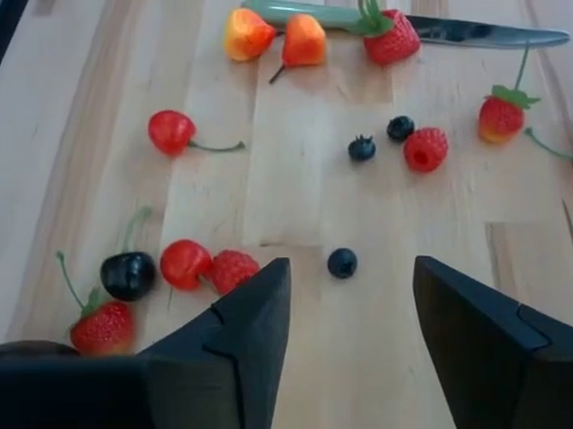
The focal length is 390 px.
[request] Would moving the gripper right in the camera's view bring it closer to the red berry seen at (425, 149)?
[reply] Yes.
[request] Which way must the camera pan, right or left, for the red berry seen at (425, 149) to leave the frame without ever passing the middle?
[reply] Left.
